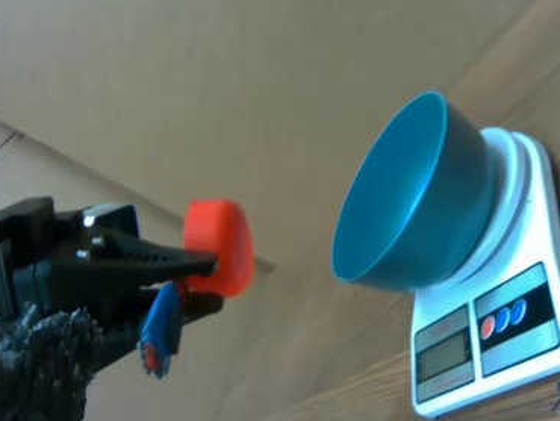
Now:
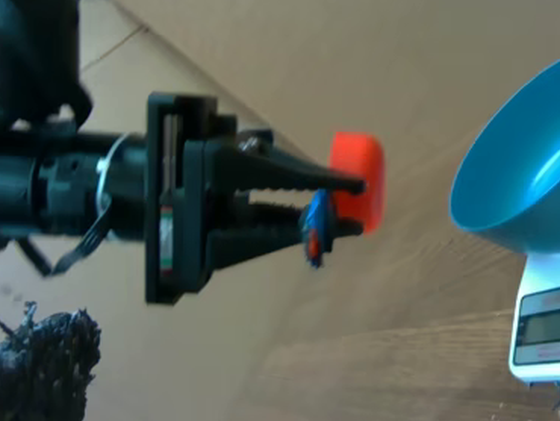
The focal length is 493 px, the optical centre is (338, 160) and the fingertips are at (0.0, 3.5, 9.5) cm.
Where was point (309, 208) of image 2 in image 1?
[151, 307]
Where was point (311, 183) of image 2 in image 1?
[160, 275]
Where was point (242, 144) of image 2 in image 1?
[82, 250]
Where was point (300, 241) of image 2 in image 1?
[138, 348]
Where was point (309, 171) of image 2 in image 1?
[156, 264]
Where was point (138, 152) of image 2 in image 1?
out of view
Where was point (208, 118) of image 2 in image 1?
[41, 231]
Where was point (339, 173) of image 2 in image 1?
[191, 255]
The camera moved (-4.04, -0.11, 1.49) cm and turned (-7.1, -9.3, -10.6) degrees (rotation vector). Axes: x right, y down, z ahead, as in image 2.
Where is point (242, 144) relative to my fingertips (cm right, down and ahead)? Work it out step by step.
Match in image 1: (82, 250)
Lens distortion: small
Corrected for the turn = (82, 250) rotated by (7.1, 9.3, 10.6) degrees = (172, 147)
Shift in x = 172 - 242 = -70 px
Pixels from centre = 172 - 338 = -166 px
Depth = (focal length * move right - pixels from centre * move ahead) / shift = (493 * (-4.04) - (-166) * 1.49) / (-70) = (-1991.72 - (-247.34)) / (-70) = -1744.38 / (-70) = 24.9 cm
Right of the camera = (x - centre x) * depth / focal length = (242 - 338) * 24.9 / 493 = -4.8 cm
Down from the camera = (y - centre y) * depth / focal length = (144 - 160) * 24.9 / 493 = -0.8 cm
Offset = (right, down, depth) - fingertips = (-4.8, -0.8, 24.9) - (0.0, 3.5, 9.5) = (-4.8, -4.3, 15.4) cm
Between the fingers? no
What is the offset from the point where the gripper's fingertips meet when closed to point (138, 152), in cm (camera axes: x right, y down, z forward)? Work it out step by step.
Match in image 1: out of view, so can't triangulate
Estimated depth ≈ 23.6 cm
Right of the camera = (x - centre x) * depth / focal length = (138 - 338) * 23.6 / 493 = -9.6 cm
Down from the camera = (y - centre y) * depth / focal length = (152 - 160) * 23.6 / 493 = -0.4 cm
Offset = (right, down, depth) - fingertips = (-9.6, -0.4, 23.6) - (0.0, 3.5, 9.5) = (-9.6, -3.9, 14.1) cm
Between the fingers? no
